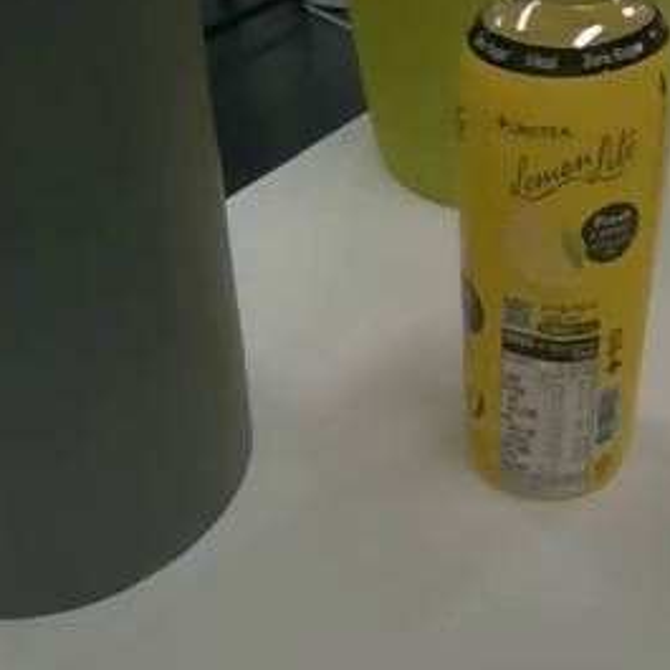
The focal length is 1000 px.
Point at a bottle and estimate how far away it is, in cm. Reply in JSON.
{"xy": [552, 271], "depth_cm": 29.1}
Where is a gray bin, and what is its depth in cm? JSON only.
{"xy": [18, 221], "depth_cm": 24.0}
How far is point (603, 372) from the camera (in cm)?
32.3
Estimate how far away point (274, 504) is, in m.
0.38
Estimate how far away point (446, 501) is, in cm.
37.2
